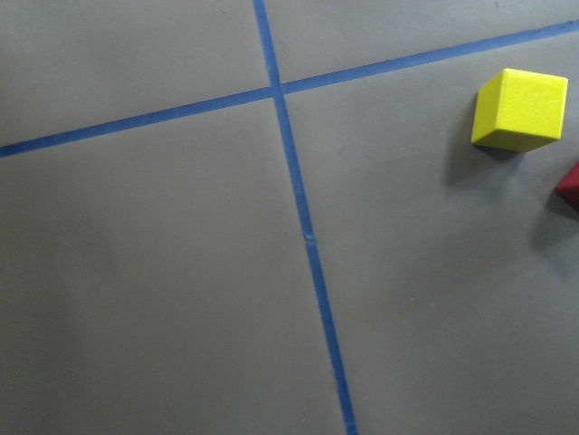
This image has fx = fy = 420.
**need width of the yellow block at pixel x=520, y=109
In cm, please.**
around 6.8 cm

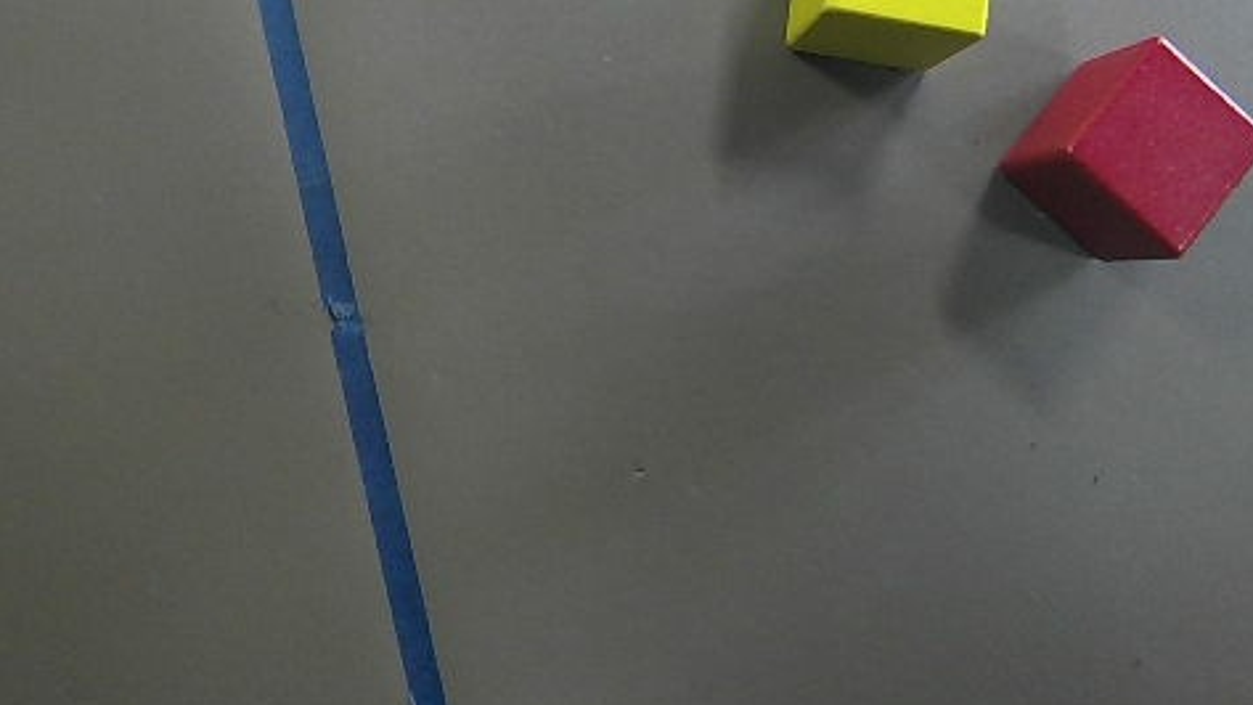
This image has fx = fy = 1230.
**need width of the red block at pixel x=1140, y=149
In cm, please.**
around 6.6 cm

